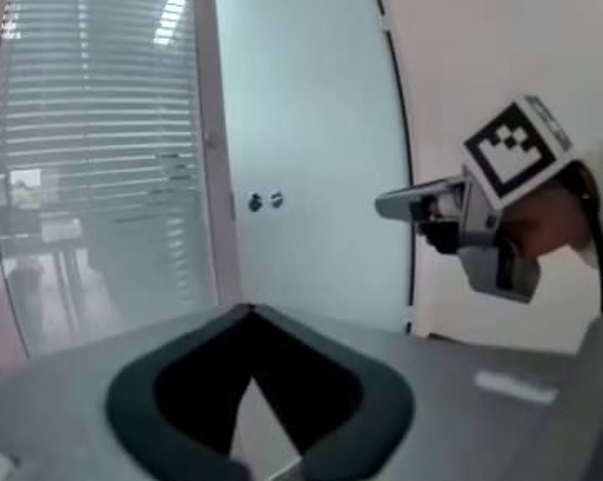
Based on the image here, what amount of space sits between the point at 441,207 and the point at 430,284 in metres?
1.093

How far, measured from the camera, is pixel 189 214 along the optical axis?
1.392ft

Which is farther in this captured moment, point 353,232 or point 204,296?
point 353,232

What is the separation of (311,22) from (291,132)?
385mm

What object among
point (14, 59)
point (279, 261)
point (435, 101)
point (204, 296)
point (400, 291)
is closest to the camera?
point (14, 59)

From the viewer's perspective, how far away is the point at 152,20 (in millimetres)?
292

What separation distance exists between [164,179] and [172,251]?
13.2cm

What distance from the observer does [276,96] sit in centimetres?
53.3

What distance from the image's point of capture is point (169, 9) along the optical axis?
0.305 meters

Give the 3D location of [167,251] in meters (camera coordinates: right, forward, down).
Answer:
(-0.233, 0.409, 0.027)

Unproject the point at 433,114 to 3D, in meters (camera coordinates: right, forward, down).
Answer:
(0.493, 0.812, -0.419)

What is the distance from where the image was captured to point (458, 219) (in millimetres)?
225

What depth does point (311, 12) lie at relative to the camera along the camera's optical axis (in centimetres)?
58.0

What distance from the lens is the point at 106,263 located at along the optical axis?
1.106ft

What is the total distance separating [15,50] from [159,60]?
255 millimetres

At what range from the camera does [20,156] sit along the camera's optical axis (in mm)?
208

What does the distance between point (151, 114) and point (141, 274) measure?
0.286 m

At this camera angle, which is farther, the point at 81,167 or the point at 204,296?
the point at 204,296

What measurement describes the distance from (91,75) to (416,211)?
503 millimetres

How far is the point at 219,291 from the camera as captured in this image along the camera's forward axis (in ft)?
1.600

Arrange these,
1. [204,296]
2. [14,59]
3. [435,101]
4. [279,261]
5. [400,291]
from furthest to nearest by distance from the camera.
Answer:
[400,291]
[435,101]
[279,261]
[204,296]
[14,59]

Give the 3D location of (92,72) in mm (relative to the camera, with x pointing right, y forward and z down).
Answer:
(-330, 252, -262)
